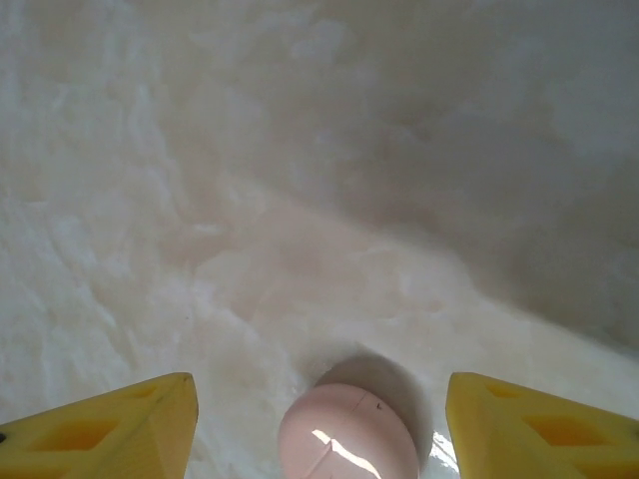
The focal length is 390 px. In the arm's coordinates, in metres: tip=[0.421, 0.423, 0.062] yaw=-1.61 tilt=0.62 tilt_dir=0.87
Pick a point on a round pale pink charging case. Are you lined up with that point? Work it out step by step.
Round pale pink charging case: pixel (340, 433)
Where the gripper would land, going straight down: (387, 336)
Error right in the image: about -0.007 m
Error up in the image: about -0.025 m
Image right, in the arm's axes = (cos(yaw), sin(yaw)) = (cos(-1.61), sin(-1.61)) = (-0.039, -0.999)
Image up, in the arm's axes = (-sin(yaw), cos(yaw)) = (0.999, -0.039)
Move = error right * image right + error up * image up = -0.007 * (-0.039, -0.999) + (-0.025) * (0.999, -0.039) = (-0.025, 0.008) m
Goal = tip + move = (0.421, 0.423) + (-0.025, 0.008) = (0.396, 0.431) m
Length of the move = sqrt((-0.025)^2 + 0.008^2) = 0.026 m
Lined up (within 0.02 m)? 0.026 >= 0.02, so no
